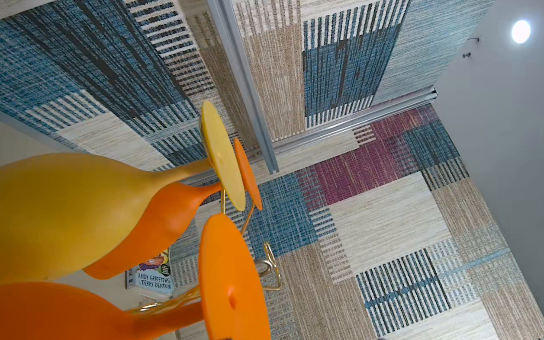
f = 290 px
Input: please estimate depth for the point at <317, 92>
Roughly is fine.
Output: approx. 740mm
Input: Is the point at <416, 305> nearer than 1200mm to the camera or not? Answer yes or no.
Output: yes
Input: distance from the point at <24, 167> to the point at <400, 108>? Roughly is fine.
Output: approx. 930mm
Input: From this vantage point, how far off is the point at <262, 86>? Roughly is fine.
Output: approx. 668mm
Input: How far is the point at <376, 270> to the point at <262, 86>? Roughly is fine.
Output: approx. 550mm
